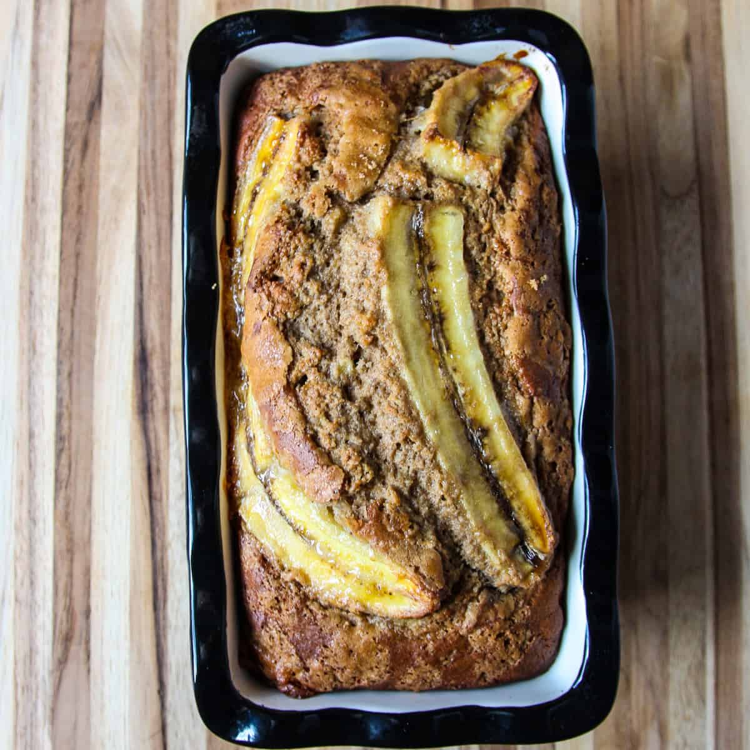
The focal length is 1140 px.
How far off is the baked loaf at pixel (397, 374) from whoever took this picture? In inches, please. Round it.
About 16 inches from the camera.
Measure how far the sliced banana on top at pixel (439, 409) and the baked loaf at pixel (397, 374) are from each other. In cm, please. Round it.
Straight line: 2 centimeters.
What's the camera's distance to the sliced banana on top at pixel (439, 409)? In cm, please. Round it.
About 40 centimeters.
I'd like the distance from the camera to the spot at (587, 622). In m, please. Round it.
Roughly 0.41 meters from the viewpoint.
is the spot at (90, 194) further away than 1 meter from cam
no
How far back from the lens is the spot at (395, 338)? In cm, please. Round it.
Its depth is about 40 centimeters.
